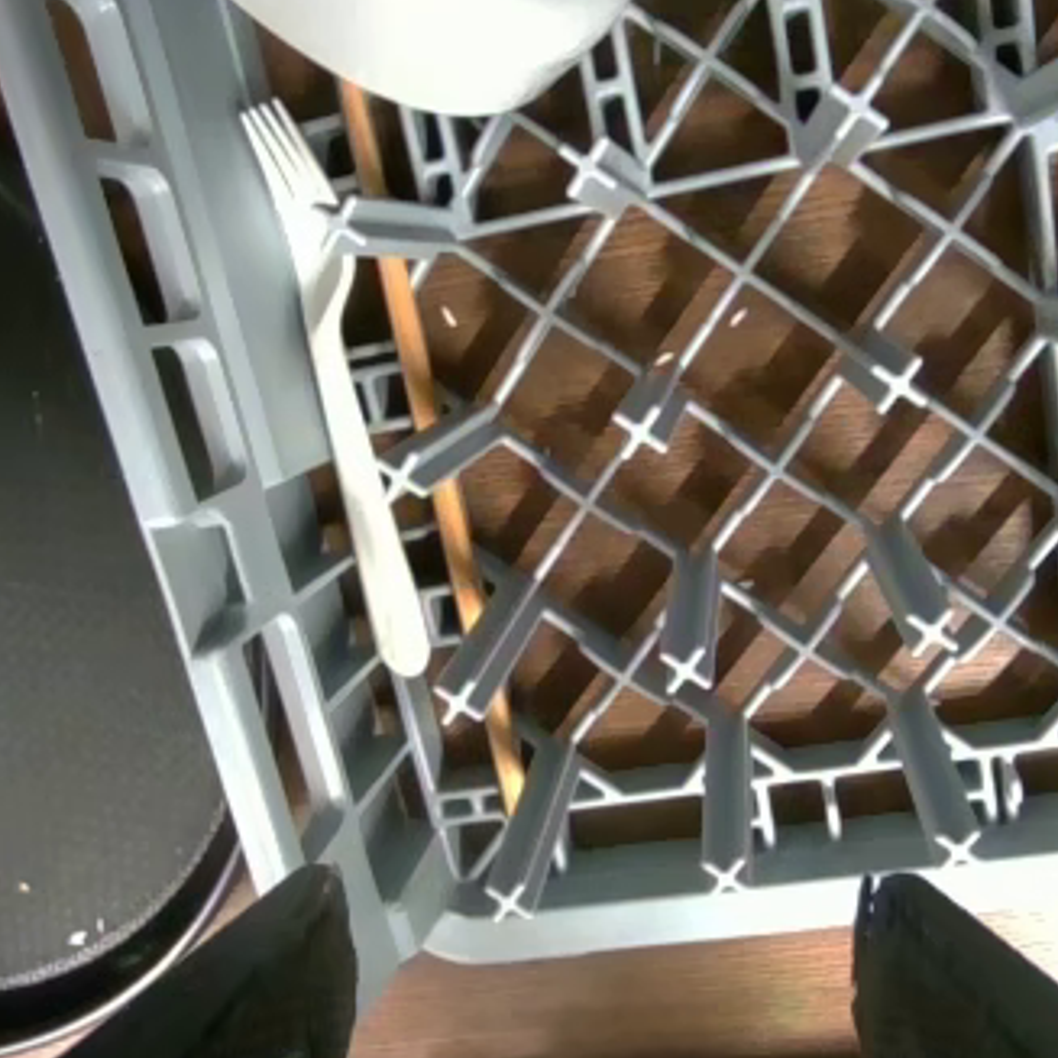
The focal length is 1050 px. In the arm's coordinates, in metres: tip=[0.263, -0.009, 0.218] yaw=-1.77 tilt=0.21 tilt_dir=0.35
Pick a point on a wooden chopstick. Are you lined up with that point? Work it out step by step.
Wooden chopstick: pixel (402, 305)
Going straight down, the gripper lands at: (692, 474)
Gap right in the image ≈ -0.079 m
Gap up in the image ≈ 0.049 m
Image right, in the arm's axes = (cos(yaw), sin(yaw)) = (cos(-1.77), sin(-1.77)) = (-0.198, -0.980)
Image up, in the arm's axes = (-sin(yaw), cos(yaw)) = (0.980, -0.198)
Move = gap right × image right + gap up × image up = -0.079 × (-0.198, -0.980) + 0.049 × (0.980, -0.198) = (0.064, 0.068) m
Goal = tip + move = (0.263, -0.009) + (0.064, 0.068) = (0.327, 0.059) m
Length of the move = √(0.064² + 0.068²) = 0.093 m
Lined up (within 0.02 m)? 0.093 ≥ 0.02, so no
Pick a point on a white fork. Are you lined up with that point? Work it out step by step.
White fork: pixel (302, 189)
Going straight down, the gripper lands at: (692, 474)
Gap right in the image ≈ -0.105 m
Gap up in the image ≈ 0.080 m
Image right, in the arm's axes = (cos(yaw), sin(yaw)) = (cos(-1.77), sin(-1.77)) = (-0.198, -0.980)
Image up, in the arm's axes = (-sin(yaw), cos(yaw)) = (0.980, -0.198)
Move = gap right × image right + gap up × image up = -0.105 × (-0.198, -0.980) + 0.080 × (0.980, -0.198) = (0.099, 0.087) m
Goal = tip + move = (0.263, -0.009) + (0.099, 0.087) = (0.362, 0.078) m
Length of the move = √(0.099² + 0.087²) = 0.132 m
Lined up (within 0.02 m)? 0.132 ≥ 0.02, so no
